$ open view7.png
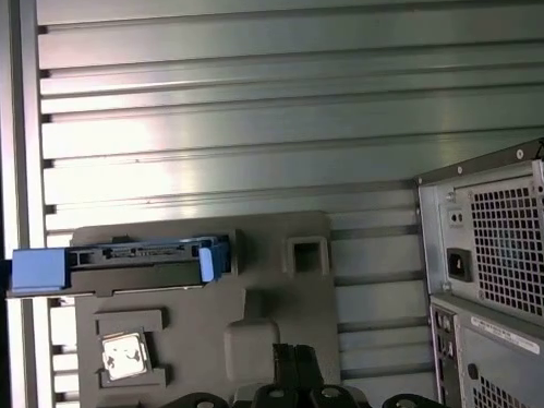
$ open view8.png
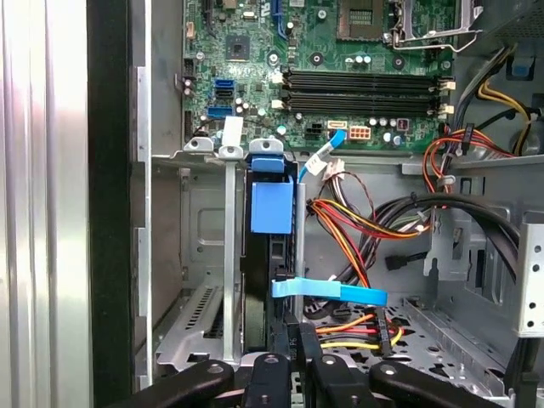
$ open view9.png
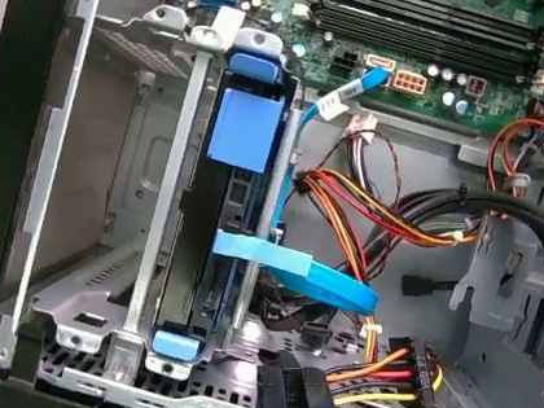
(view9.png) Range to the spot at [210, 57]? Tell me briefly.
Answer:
Depth: 18.4 cm.
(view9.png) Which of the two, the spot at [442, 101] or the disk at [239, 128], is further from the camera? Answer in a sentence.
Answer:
The spot at [442, 101], it's more distant.
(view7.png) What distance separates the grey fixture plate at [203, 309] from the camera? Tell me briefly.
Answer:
About 36.0 cm from the camera.
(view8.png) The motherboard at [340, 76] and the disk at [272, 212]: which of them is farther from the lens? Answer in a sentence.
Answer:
The motherboard, it's more distant.
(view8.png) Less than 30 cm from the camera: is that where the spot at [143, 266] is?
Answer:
Yes
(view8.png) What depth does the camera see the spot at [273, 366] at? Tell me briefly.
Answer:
Estimated at 10.8 cm.
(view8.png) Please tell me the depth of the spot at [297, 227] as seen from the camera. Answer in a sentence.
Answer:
Its depth is about 18.3 cm.
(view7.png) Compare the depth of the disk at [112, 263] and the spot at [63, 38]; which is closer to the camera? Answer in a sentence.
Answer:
The disk at [112, 263] is the nearer one.
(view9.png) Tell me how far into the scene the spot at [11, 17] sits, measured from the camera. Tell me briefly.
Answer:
16.3 cm from the camera.
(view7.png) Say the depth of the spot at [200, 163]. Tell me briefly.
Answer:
Approximately 37.3 cm.
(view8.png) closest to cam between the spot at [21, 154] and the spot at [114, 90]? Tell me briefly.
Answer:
Should be the spot at [114, 90].
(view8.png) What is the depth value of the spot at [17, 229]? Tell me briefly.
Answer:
33.0 cm.
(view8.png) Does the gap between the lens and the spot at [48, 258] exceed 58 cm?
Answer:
No
